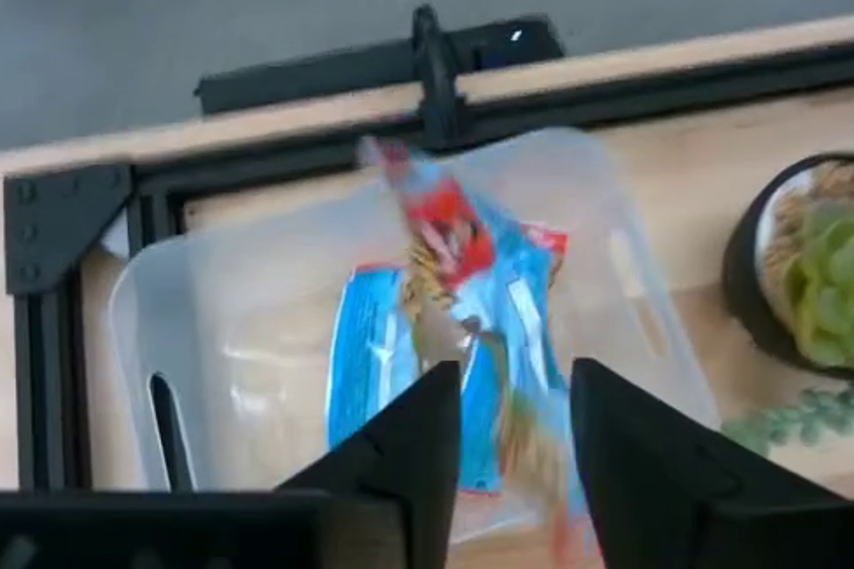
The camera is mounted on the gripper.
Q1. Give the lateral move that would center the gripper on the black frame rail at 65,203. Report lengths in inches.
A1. Left: 8.3 inches.

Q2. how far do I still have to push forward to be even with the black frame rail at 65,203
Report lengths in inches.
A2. Around 7.0 inches.

